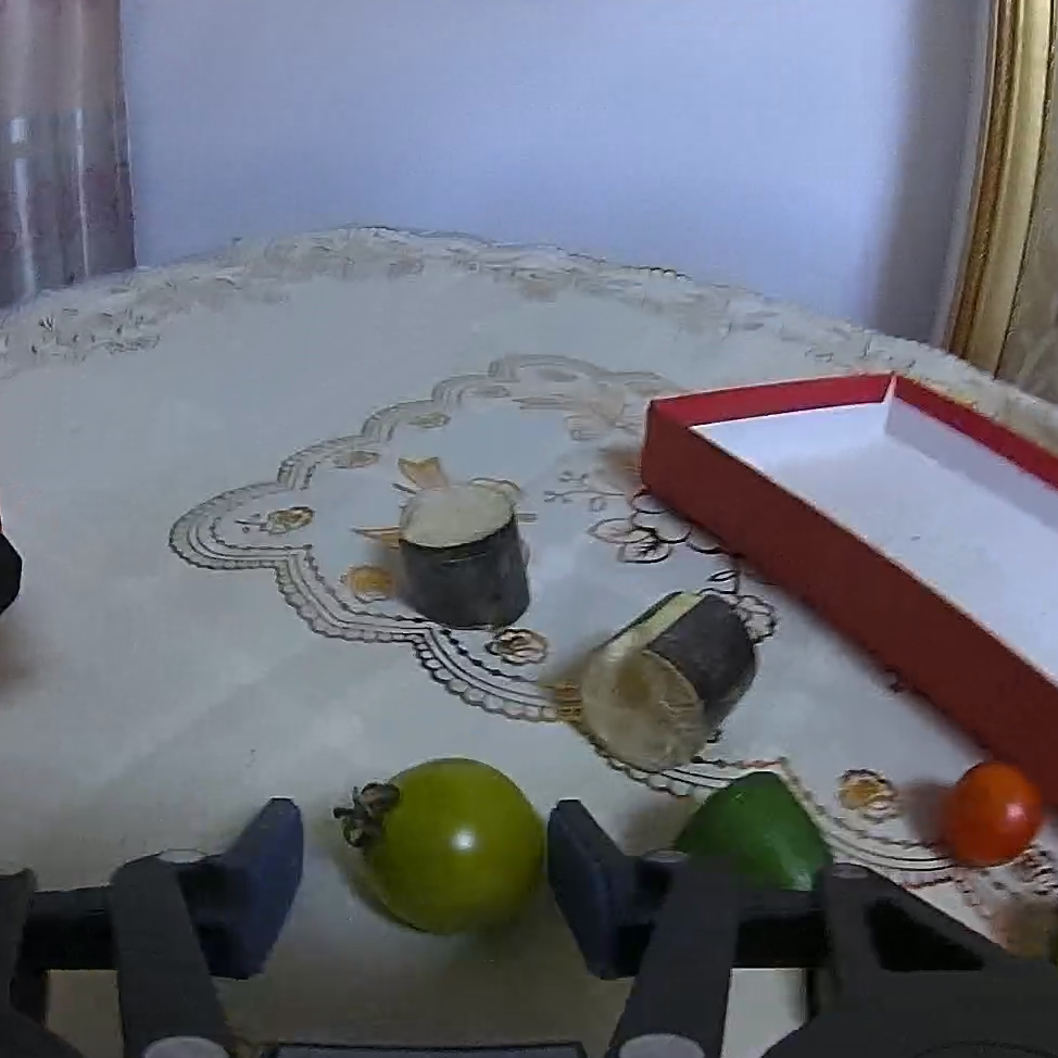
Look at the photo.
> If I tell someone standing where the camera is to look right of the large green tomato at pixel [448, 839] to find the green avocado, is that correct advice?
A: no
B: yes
B
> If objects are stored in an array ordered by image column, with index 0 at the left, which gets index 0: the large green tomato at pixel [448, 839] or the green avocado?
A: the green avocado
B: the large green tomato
B
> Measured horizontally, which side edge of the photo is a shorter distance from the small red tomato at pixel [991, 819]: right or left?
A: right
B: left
A
